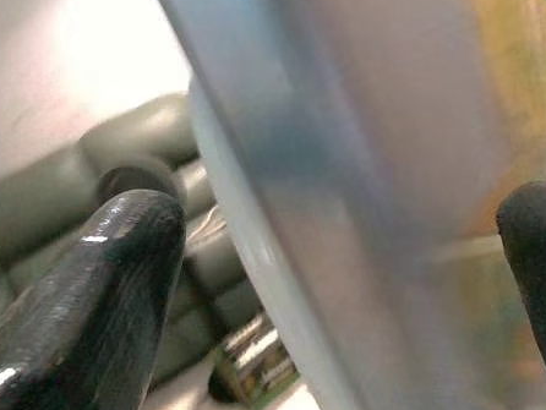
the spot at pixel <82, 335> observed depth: 6.3 cm
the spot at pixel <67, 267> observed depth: 7.1 cm
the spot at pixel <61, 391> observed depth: 5.9 cm
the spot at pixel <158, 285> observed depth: 8.7 cm
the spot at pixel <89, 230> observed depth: 8.0 cm
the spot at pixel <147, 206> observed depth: 9.2 cm
